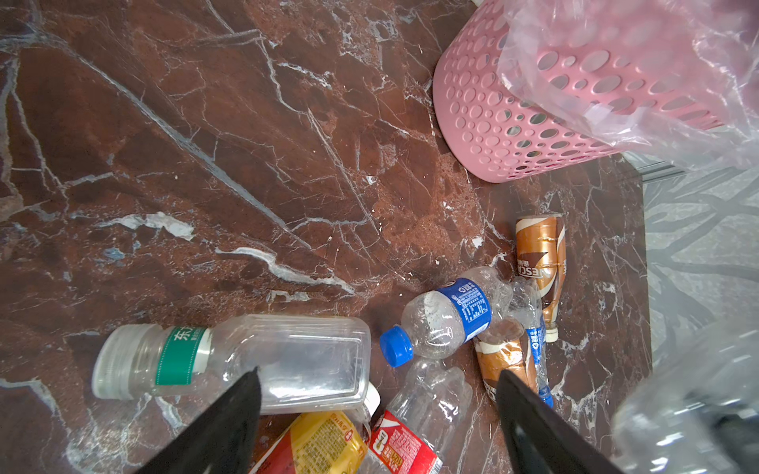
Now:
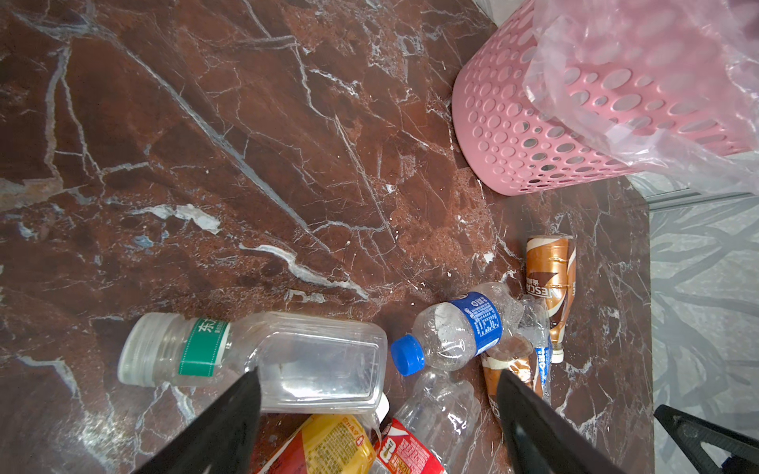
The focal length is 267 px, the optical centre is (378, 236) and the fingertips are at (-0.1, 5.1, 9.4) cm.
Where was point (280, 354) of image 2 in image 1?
[262, 356]
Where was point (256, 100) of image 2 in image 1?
[223, 99]
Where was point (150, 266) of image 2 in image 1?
[123, 278]
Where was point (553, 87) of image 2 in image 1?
[529, 74]
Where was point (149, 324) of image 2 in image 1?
[122, 337]
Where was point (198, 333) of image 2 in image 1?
[173, 342]
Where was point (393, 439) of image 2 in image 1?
[386, 430]
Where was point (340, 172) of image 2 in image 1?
[317, 166]
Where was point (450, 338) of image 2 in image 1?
[437, 326]
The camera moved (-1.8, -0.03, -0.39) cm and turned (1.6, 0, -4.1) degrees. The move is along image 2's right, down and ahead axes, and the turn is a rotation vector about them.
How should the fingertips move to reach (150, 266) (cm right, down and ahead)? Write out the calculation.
In image 1: (123, 278)
Lens distortion: small
Without the rotation = (123, 278) rotated by (-1.6, 0, 4.1) degrees = (119, 267)
Shift in x = 119 − 150 = -31 px
Pixels from centre = 119 − 378 = -259 px
Depth = (focal length × move right − pixels from centre × move ahead) / shift = (267 × (-1.8) − (-259) × (-0.39)) / (-31) = (-480.6 − 101.01) / (-31) = -581.61 / (-31) = 18.8 cm
Right of the camera = (x − centre x) × depth / focal length = (150 − 378) × 18.8 / 267 = -16.1 cm
Down from the camera = (y − centre y) × depth / focal length = (266 − 236) × 18.8 / 267 = 2.1 cm
Offset = (right, down, depth) − fingertips = (-16.1, 2.1, 18.8) − (-0.1, 5.1, 9.4) = (-16.0, -3.0, 9.4) cm
Between the fingers? no
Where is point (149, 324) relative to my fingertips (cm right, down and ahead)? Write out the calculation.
In image 1: (122, 337)
Lens distortion: small
Without the rotation = (122, 337) rotated by (-1.6, 0, 4.1) degrees = (113, 327)
Shift in x = 113 − 149 = -36 px
Pixels from centre = 113 − 378 = -265 px
Depth = (focal length × move right − pixels from centre × move ahead) / shift = (267 × (-1.8) − (-265) × (-0.39)) / (-36) = (-480.6 − 103.35) / (-36) = -583.95 / (-36) = 16.2 cm
Right of the camera ≈ -13.9 cm
Down from the camera ≈ 5.0 cm
Offset = (right, down, depth) − fingertips = (-13.9, 5.0, 16.2) − (-0.1, 5.1, 9.4) = (-13.8, -0.1, 6.8) cm
Between the fingers? no
